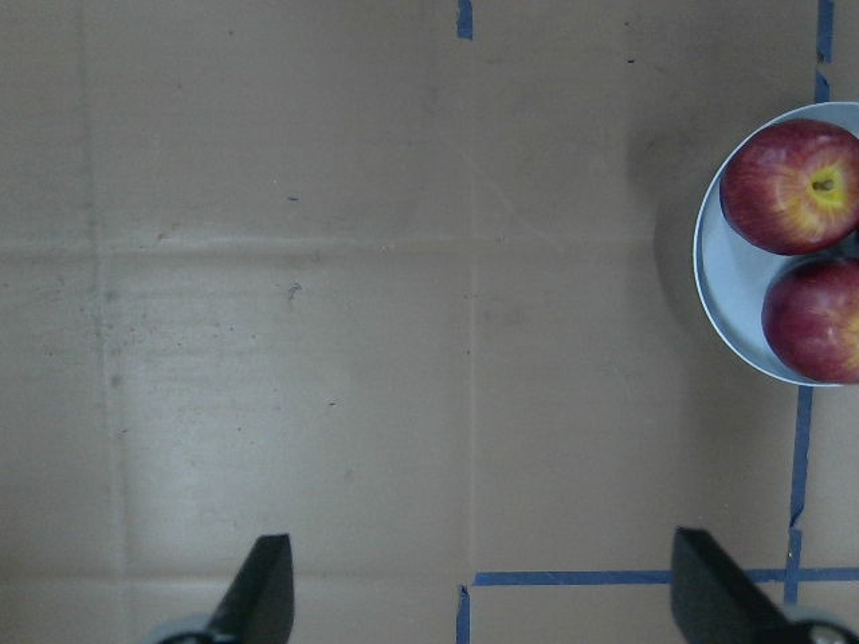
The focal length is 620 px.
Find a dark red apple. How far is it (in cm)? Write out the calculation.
Location: (788, 187)
Opposite edges: (789, 121), (789, 254)
Size in the image = 254 - 121 = 133 px
Actual size ~ 7.7 cm
Depth = focal length * actual size / size in the image = 620 * 7.7 / 133 = 35.9 cm
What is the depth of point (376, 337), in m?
0.426
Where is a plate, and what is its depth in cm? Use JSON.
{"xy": [734, 271], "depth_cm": 41.3}
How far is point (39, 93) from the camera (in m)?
0.405
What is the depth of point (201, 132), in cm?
41.0
